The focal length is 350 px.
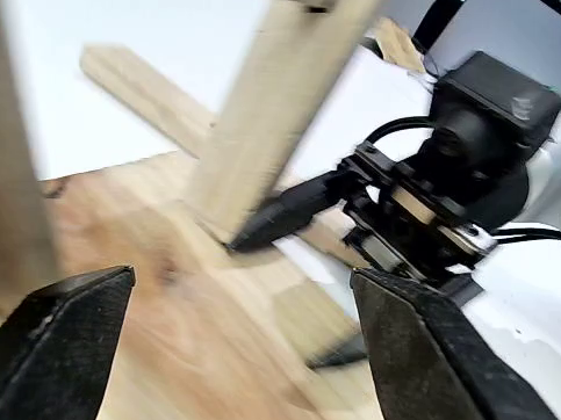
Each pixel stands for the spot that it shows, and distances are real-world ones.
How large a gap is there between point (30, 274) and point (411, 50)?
1007 mm

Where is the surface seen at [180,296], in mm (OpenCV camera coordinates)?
(-46, 40, 155)

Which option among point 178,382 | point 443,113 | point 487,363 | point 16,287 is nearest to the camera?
point 487,363

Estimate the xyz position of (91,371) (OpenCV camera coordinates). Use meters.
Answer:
(-0.040, 0.034, 0.068)

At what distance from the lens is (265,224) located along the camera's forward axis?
0.602 feet

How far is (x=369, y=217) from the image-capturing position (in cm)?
20.6

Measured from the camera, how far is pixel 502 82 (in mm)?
171

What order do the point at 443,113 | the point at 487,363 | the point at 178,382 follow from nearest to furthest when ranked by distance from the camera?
the point at 487,363 < the point at 178,382 < the point at 443,113

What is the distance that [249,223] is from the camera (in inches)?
7.08

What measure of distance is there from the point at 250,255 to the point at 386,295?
0.123 m

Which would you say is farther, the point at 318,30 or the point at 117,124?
the point at 117,124

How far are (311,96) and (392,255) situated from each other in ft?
0.324

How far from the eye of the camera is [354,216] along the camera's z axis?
0.686ft

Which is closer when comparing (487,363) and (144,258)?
(487,363)

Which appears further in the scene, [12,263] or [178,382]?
[178,382]

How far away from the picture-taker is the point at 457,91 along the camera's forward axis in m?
0.172

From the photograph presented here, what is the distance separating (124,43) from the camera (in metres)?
0.321

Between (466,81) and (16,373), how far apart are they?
0.631 feet

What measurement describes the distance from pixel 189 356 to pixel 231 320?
2.8 centimetres

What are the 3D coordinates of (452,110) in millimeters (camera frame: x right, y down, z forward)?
(78, -45, 175)

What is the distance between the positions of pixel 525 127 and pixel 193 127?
190 mm

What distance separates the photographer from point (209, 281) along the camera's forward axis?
17.0 cm

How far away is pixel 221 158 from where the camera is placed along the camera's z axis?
0.571ft
